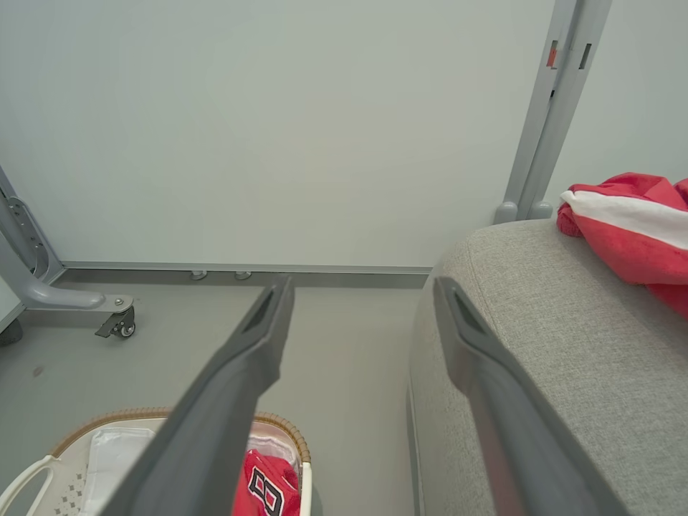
<question>what is the distance from camera to pixel <629, 52> minus the distance to pixel <554, 343>
[A] 66 millimeters
[B] 566 millimeters
[C] 276 millimeters
[D] 135 millimeters</question>
<answer>C</answer>
<question>Estimate how far from the lens pixel <425, 63> is.
[A] 1118 millimeters
[B] 790 millimeters
[C] 394 millimeters
[D] 558 millimeters</question>
<answer>D</answer>
<question>Compared with pixel <237, 203>, is pixel <476, 337> farther from the camera?
[A] Yes
[B] No</question>
<answer>B</answer>
<question>What distance separates pixel <492, 82> from the camera?
[A] 565 millimeters
[B] 1239 millimeters</question>
<answer>A</answer>
<question>I want to know how far pixel <433, 243> is from the camera.
[A] 361 millimeters
[B] 730 millimeters</question>
<answer>B</answer>
<question>Next, the distance between pixel <433, 243> and pixel <425, 63>.
[A] 228 millimeters
[B] 656 millimeters
[C] 324 millimeters
[D] 461 millimeters</question>
<answer>C</answer>
